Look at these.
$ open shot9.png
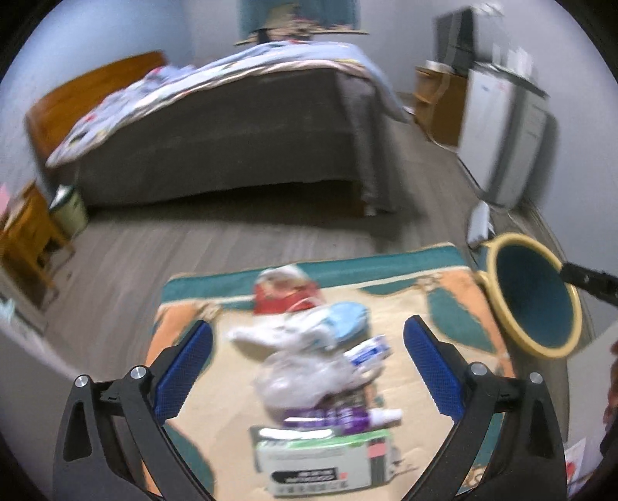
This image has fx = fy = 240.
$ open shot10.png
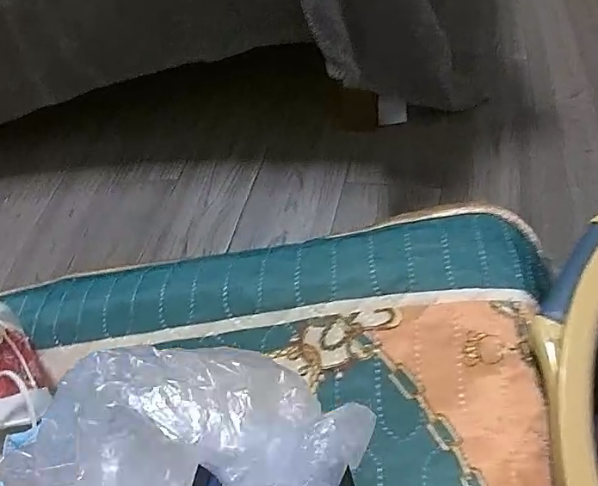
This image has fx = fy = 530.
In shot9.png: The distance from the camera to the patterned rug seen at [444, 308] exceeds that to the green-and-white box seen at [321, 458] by 0.13 m.
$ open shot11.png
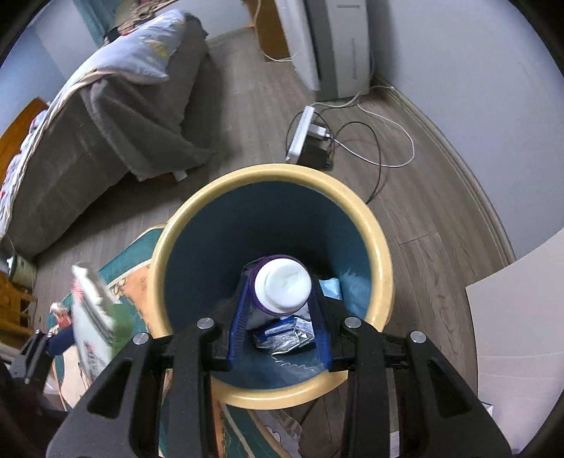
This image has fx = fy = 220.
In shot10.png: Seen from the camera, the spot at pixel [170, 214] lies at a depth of 0.69 m.
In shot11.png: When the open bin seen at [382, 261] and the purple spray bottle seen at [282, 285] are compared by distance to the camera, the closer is the purple spray bottle.
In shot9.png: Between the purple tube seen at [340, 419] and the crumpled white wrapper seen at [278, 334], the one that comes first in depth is the purple tube.
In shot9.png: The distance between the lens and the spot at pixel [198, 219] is 0.85 m.
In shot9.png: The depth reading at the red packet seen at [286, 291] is 0.30 m.
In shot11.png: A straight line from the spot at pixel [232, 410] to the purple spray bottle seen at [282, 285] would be 0.22 m long.
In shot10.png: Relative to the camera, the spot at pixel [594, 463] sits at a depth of 0.16 m.
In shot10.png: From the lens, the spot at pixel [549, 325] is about 0.20 m away.
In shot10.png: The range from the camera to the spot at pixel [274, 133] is 0.74 m.
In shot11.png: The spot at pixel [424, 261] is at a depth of 0.40 m.
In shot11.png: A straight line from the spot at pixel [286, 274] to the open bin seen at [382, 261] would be 0.12 m long.
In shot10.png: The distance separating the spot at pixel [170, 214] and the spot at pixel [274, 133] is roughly 0.18 m.
